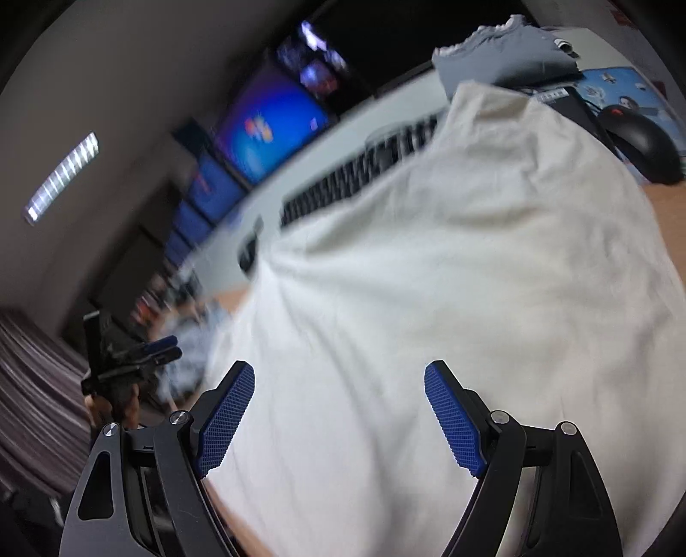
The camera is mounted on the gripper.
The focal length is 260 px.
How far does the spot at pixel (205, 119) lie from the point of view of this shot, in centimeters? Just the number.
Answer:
334.1
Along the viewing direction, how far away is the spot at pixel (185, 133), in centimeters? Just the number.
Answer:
319.5
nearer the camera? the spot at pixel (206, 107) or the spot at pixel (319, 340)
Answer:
spot at pixel (319, 340)
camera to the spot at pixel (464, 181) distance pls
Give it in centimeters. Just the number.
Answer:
20.9
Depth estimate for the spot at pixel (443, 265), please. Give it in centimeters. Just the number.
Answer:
22.5
